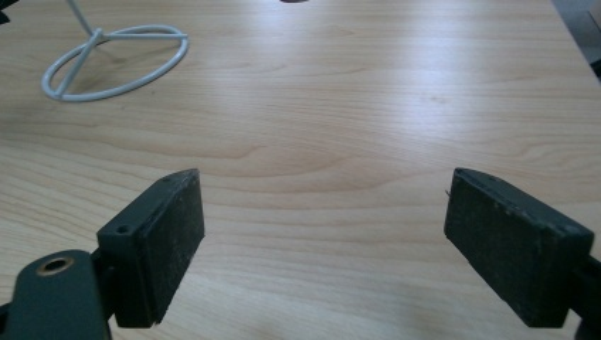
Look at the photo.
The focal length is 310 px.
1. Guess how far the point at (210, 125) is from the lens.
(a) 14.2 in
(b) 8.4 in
b
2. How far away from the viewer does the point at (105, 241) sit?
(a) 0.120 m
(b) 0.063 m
b
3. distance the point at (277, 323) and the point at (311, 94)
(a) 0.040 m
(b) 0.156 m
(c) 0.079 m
b
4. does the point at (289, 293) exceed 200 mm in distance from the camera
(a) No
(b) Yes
a
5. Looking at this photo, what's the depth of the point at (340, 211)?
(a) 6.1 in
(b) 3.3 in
a
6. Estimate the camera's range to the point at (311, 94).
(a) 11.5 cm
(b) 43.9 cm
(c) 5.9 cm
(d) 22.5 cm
d
